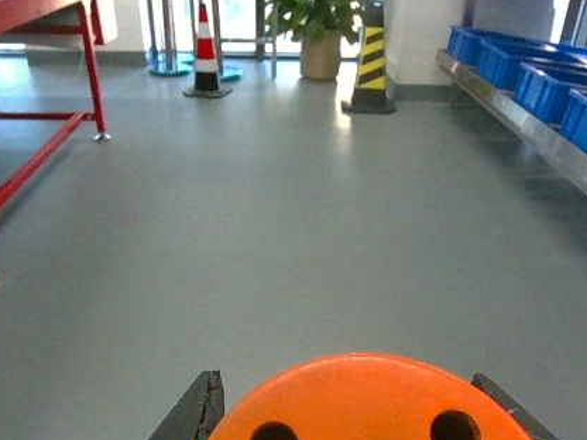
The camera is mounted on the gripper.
The camera's distance to the spot at pixel (391, 433) comes out to 64 mm.
The distance between the lens and the spot at pixel (316, 429) is 64 mm.
The camera is separated from the spot at pixel (337, 389) by 67 mm.
In the comparison between the spot at pixel (452, 416) and the spot at pixel (559, 160), the closer to the camera is the spot at pixel (452, 416).
Comparing the spot at pixel (577, 136) and the spot at pixel (395, 398), the smaller distance from the camera belongs to the spot at pixel (395, 398).
